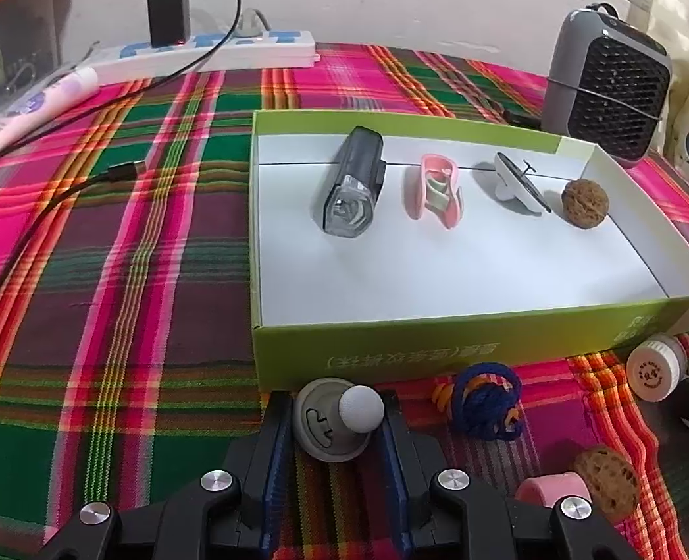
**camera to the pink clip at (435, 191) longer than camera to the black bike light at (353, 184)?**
Yes.

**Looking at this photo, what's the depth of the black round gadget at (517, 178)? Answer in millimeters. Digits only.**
209

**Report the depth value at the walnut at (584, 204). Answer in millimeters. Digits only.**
212

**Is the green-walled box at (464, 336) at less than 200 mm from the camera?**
Yes.

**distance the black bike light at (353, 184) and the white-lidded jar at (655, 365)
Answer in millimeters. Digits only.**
156

